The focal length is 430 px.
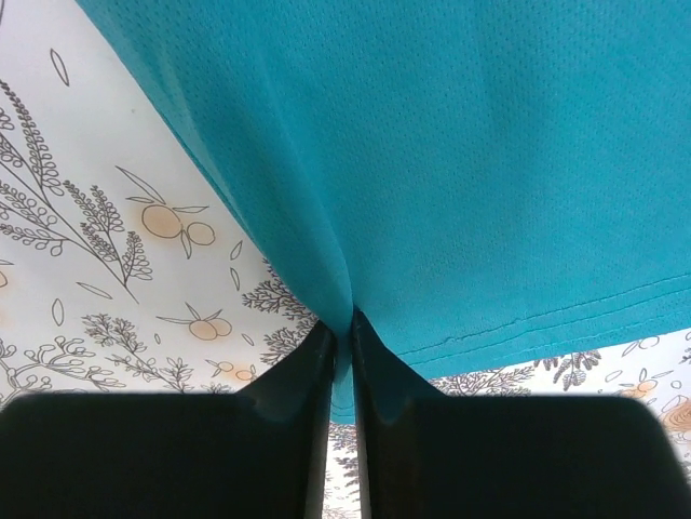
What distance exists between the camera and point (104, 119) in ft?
0.32

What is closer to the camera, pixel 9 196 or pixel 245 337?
pixel 9 196

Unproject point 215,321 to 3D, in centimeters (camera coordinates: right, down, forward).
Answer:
(-4.6, 2.0, 14.8)

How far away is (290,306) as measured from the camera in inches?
5.72

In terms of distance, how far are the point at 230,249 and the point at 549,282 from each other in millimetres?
104

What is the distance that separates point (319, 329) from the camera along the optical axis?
12.4 cm

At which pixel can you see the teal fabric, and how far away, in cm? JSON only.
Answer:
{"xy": [464, 162], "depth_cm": 11.1}

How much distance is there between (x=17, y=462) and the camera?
3.1 centimetres

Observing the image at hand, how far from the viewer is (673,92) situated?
0.10 m

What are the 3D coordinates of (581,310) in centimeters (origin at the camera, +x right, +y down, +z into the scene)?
(8.5, 1.7, 15.2)

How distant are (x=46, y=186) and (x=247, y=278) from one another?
59 mm

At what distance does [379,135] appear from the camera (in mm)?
105

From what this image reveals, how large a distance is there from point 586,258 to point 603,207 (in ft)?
0.07

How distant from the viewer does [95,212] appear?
0.12 m

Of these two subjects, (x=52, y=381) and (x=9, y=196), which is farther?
(x=52, y=381)

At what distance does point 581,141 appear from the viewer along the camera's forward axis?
0.353ft

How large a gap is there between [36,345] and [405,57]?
0.16m

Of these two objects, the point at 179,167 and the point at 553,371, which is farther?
the point at 553,371
